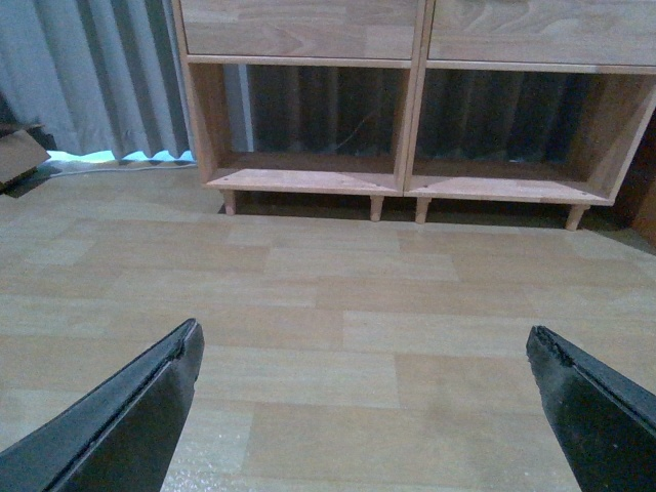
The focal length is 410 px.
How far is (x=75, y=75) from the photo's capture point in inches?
60.53

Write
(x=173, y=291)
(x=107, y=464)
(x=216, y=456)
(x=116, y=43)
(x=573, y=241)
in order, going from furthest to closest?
(x=116, y=43)
(x=573, y=241)
(x=173, y=291)
(x=216, y=456)
(x=107, y=464)

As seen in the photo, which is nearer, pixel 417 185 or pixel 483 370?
pixel 483 370

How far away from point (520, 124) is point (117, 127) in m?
1.57

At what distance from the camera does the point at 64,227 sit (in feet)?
3.82

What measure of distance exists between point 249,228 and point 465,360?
69.5cm

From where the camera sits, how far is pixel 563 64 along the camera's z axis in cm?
99.6

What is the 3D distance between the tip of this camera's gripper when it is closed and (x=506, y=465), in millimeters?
635

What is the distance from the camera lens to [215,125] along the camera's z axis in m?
1.33

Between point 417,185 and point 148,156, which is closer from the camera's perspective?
point 417,185

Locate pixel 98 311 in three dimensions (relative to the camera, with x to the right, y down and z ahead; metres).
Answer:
(-0.488, 0.127, 0.867)

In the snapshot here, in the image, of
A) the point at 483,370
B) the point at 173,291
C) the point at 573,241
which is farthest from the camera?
the point at 573,241

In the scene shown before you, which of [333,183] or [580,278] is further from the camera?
[333,183]

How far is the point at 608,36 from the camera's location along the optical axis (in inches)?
37.70

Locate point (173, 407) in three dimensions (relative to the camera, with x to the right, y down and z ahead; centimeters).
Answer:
(-3.3, 3.3, 8.6)

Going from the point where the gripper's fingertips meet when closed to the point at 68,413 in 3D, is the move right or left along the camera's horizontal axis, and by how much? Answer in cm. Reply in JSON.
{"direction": "left", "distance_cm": 5.3}

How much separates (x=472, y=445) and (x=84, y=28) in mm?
1744

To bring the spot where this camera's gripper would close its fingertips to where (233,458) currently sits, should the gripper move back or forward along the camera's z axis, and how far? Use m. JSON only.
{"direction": "forward", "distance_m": 0.501}

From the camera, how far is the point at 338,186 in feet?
4.18

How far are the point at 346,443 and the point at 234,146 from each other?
1240mm

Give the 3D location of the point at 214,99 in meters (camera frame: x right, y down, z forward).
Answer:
(-0.362, -0.486, 1.307)

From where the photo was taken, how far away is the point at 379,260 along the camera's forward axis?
1.06 m

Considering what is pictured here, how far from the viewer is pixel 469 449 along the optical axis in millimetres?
624

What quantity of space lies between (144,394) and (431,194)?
1215 millimetres

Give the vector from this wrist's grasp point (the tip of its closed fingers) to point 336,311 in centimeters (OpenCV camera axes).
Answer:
(1.1, 10.8, 78.5)

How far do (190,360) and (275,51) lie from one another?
1117mm

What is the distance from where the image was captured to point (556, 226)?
4.082 feet
